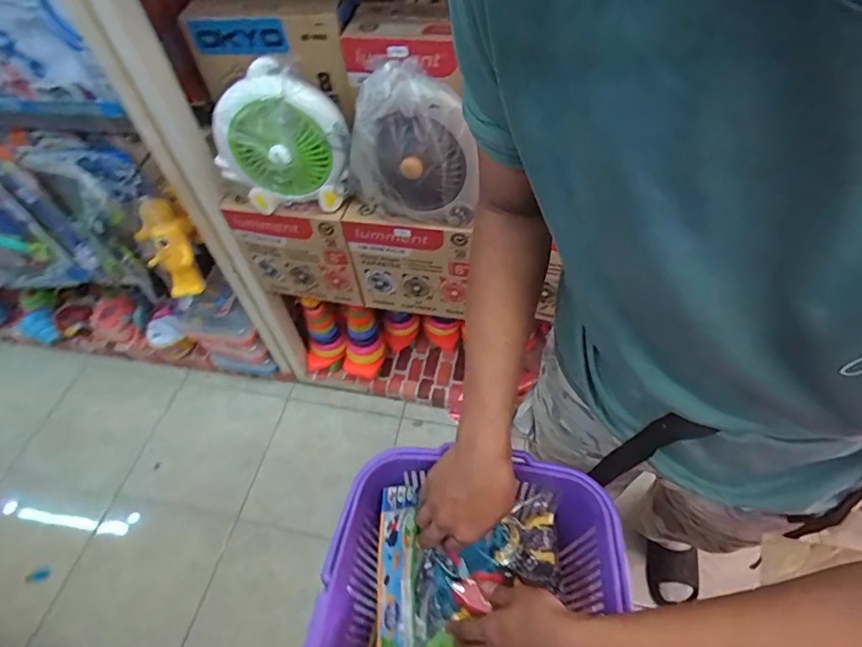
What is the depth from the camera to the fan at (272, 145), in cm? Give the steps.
Opposite edges: (270, 56), (270, 214)
Physical size across the view: about 29.4 cm
Size in the image = 214 - 56 = 158 px
Focal length: about 470 px
Distance from the camera = focal length * physical size / size in the image = 470 * 29.4 / 158 = 87.5 cm
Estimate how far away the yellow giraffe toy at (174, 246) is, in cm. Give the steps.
Opposite edges: (157, 196), (175, 298)
Physical size across the view: about 25.2 cm
Size in the image = sqrt((175 - 157)^2 + (298 - 196)^2) = 104 px
Distance from the camera = focal length * physical size / size in the image = 470 * 25.2 / 104 = 113.9 cm
